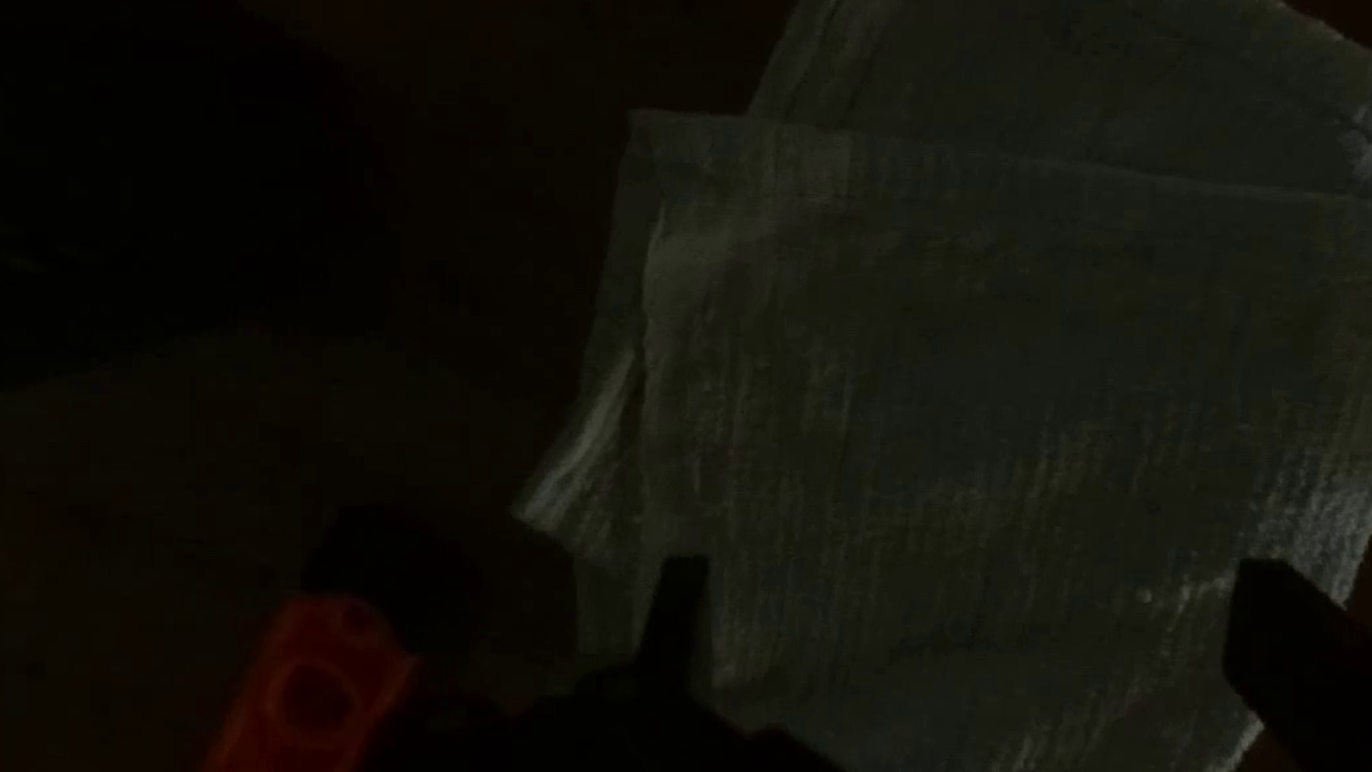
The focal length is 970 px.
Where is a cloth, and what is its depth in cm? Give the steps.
Position in the image: (1037, 374)
Edges: (623, 160), (1364, 557)
Size in pixels = √((1364 − 623)² + (557 − 160)²) = 841 px
Real size ≈ 20.4 cm
Depth = focal length × real size ÷ size in pixels = 970 × 20.4 ÷ 841 = 23.5 cm
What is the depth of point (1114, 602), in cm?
24.6
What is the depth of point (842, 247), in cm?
23.2
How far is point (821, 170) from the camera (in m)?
0.22
